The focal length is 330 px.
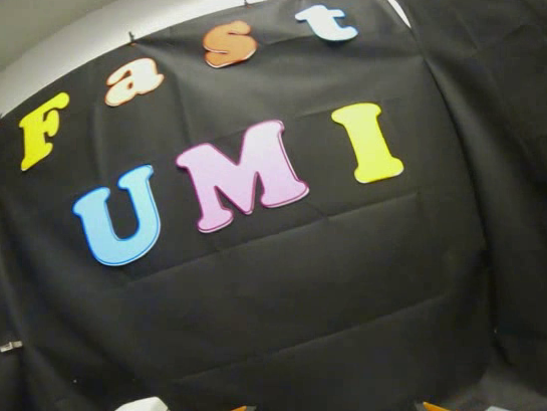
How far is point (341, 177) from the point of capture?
107.3cm

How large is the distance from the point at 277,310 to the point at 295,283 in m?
0.11

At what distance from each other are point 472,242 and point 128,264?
1197mm

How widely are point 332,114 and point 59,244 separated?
1126 millimetres

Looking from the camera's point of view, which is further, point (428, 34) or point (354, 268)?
point (428, 34)

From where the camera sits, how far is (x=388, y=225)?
3.326 feet

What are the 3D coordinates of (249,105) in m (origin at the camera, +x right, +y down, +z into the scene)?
(-0.102, -0.431, 1.181)

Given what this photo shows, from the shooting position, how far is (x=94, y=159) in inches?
44.92

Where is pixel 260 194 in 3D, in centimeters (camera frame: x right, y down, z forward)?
(-4.3, -4.2, 106.3)

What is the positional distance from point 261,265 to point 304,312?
0.21m

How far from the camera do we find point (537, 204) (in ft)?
2.55

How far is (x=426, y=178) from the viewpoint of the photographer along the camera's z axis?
1.07 metres

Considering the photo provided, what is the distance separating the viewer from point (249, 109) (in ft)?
3.85

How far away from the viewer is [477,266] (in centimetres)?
100.6

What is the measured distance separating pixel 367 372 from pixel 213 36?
1.71 metres

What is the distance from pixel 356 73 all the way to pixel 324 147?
16.94 inches

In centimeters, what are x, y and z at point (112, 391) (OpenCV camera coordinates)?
(-62.9, 70.3, 90.9)

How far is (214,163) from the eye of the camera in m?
1.11

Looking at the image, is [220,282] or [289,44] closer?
[220,282]

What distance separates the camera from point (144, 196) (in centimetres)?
108.0

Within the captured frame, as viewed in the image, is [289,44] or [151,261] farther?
[289,44]
